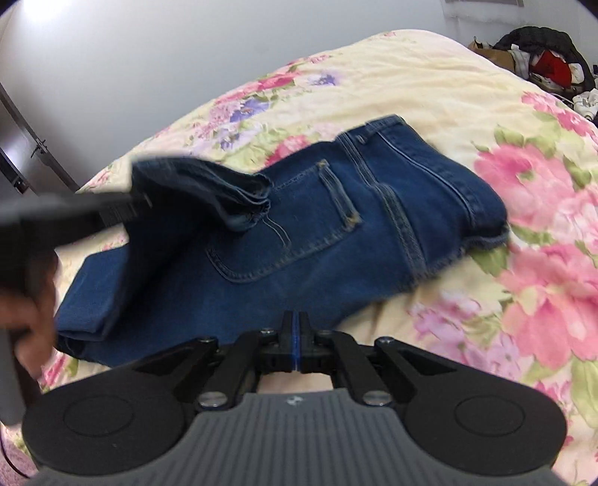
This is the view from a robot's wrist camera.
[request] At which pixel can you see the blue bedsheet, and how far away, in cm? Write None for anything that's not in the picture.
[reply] None
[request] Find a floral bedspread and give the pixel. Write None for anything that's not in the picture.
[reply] (429, 74)
